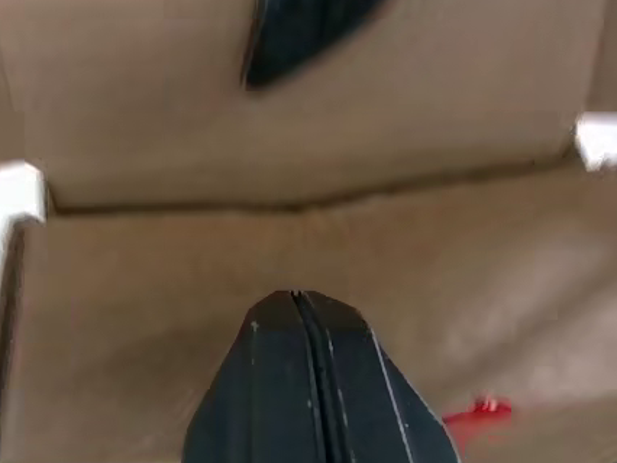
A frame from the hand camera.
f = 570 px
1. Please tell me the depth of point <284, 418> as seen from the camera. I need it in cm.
That's 5.9 cm.
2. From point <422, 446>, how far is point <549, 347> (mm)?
About 61 mm.
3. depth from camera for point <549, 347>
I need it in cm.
Around 11.1 cm.
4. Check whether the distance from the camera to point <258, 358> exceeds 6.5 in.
No
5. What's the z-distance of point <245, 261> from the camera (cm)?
I'd estimate 11.9 cm.
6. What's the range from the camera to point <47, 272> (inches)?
It's 4.6 in away.
